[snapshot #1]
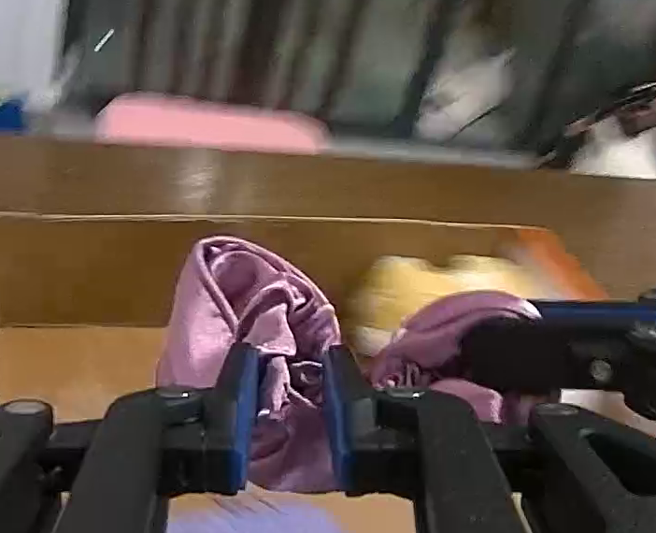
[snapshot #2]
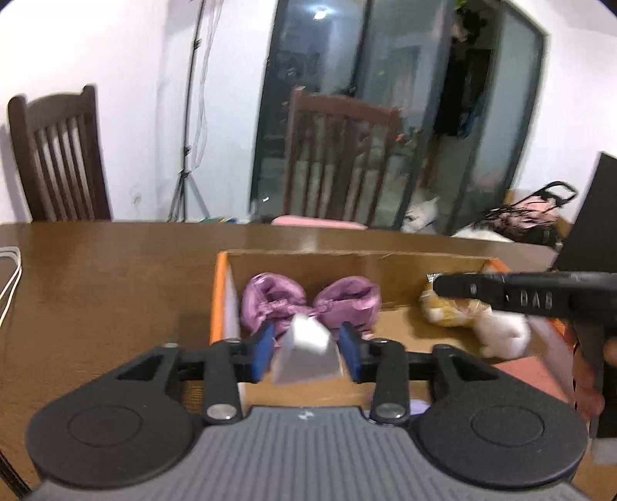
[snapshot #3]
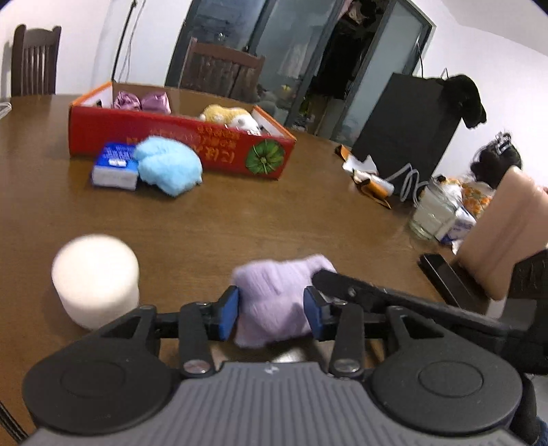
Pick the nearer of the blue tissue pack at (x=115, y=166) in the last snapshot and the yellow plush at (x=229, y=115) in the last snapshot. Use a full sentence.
Of the blue tissue pack at (x=115, y=166) in the last snapshot and the yellow plush at (x=229, y=115) in the last snapshot, the camera is closer to the blue tissue pack.

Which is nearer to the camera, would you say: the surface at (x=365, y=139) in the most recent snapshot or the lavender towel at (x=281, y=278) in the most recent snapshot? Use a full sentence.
When the surface at (x=365, y=139) in the most recent snapshot and the lavender towel at (x=281, y=278) in the most recent snapshot are compared by distance to the camera, the closer is the lavender towel at (x=281, y=278) in the most recent snapshot.

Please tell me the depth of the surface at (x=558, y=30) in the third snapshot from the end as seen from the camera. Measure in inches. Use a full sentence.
From the lens, the surface at (x=558, y=30) in the third snapshot from the end is about 91.2 inches away.

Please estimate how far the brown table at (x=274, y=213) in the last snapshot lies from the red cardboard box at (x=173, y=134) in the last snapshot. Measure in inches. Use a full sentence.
The direct distance between the brown table at (x=274, y=213) in the last snapshot and the red cardboard box at (x=173, y=134) in the last snapshot works out to 6.5 inches.

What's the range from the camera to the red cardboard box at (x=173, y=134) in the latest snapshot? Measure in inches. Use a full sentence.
The photo places the red cardboard box at (x=173, y=134) in the latest snapshot at a depth of 11.5 inches.

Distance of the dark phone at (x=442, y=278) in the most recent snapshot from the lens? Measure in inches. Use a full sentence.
Along the camera's viewing axis, the dark phone at (x=442, y=278) in the most recent snapshot is 12.5 inches out.

